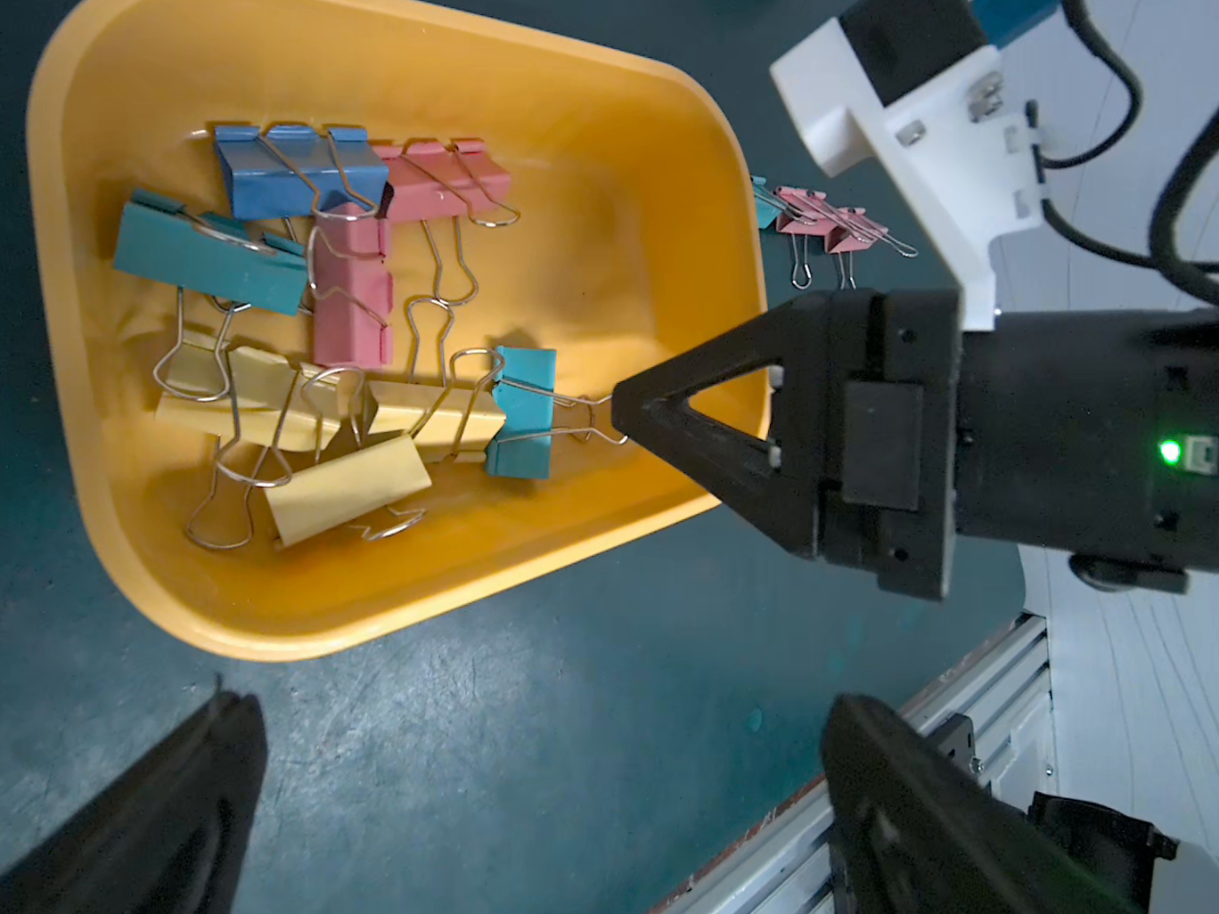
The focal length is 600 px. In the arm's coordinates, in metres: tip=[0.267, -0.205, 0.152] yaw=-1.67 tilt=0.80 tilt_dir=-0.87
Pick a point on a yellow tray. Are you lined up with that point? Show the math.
Yellow tray: at (622, 272)
Going straight down, the gripper lands at: (382, 619)
Error right in the picture ≈ 0.139 m
Error up in the picture ≈ 0.119 m
Picture right, in the arm's axes = (cos(yaw), sin(yaw)) = (cos(-1.67), sin(-1.67)) = (-0.099, -0.995)
Picture up, in the arm's axes = (-sin(yaw), cos(yaw)) = (0.995, -0.099)
Move = error right × picture right + error up × picture up = 0.139 × (-0.099, -0.995) + 0.119 × (0.995, -0.099) = (0.105, -0.150) m
New position = tip + move = (0.267, -0.205) + (0.105, -0.150) = (0.372, -0.355) m
Distance to move = √(0.105² + (-0.150)²) = 0.183 m
Lined up (within 0.02 m)? 0.183 ≥ 0.02, so no
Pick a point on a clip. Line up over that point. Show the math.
Clip: at (290, 168)
Going straight down, the gripper lands at: (382, 619)
Error right in the picture ≈ -0.016 m
Error up in the picture ≈ 0.124 m
Picture right, in the arm's axes = (cos(yaw), sin(yaw)) = (cos(-1.67), sin(-1.67)) = (-0.099, -0.995)
Picture up, in the arm's axes = (-sin(yaw), cos(yaw)) = (0.995, -0.099)
Move = error right × picture right + error up × picture up = -0.016 × (-0.099, -0.995) + 0.124 × (0.995, -0.099) = (0.125, 0.004) m
New position = tip + move = (0.267, -0.205) + (0.125, 0.004) = (0.392, -0.201) m
Distance to move = √(0.125² + 0.004²) = 0.125 m
Lined up before moving (within 0.02 m)? 0.125 ≥ 0.02, so no
